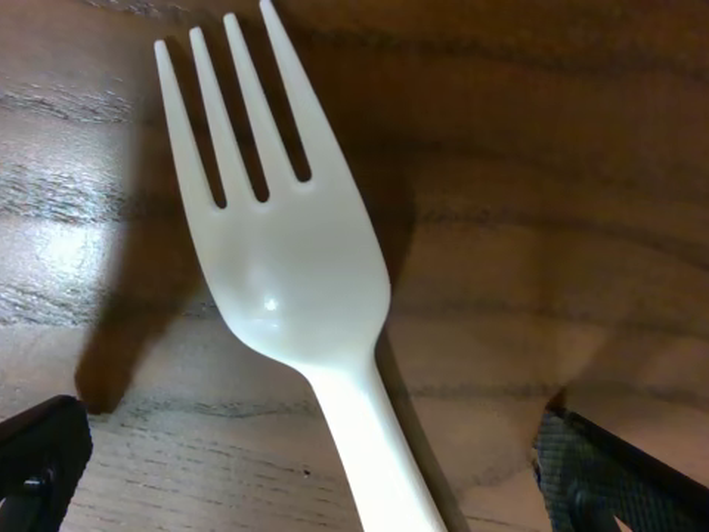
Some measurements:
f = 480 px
| the point at <625, 151> camera depth | 7.3cm |
| the point at <5, 386> z distance from camera | 9.1cm |
| the point at <170, 281> depth | 8.1cm |
